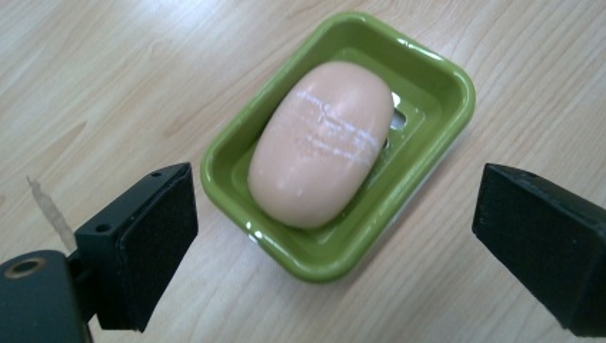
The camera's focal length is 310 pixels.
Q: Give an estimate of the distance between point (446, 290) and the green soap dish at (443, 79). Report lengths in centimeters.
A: 10.8
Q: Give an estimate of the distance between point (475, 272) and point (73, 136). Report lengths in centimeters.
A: 26.8
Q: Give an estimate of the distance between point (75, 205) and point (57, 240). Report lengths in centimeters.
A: 2.4
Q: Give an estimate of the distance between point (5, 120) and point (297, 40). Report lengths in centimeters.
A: 22.4
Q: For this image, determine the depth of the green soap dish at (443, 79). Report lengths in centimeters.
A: 15.6
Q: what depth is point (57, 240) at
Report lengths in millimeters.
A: 196
